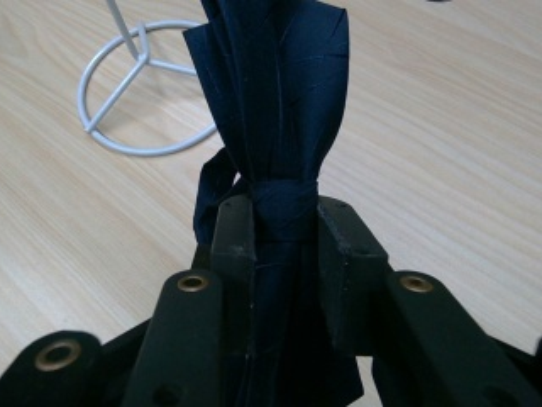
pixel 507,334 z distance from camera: 21.8 centimeters.
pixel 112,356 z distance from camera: 6.3 centimeters.
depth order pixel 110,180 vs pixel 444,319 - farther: Pixel 110,180.
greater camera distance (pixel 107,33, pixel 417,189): Pixel 107,33.
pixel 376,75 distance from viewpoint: 29.3 centimeters.
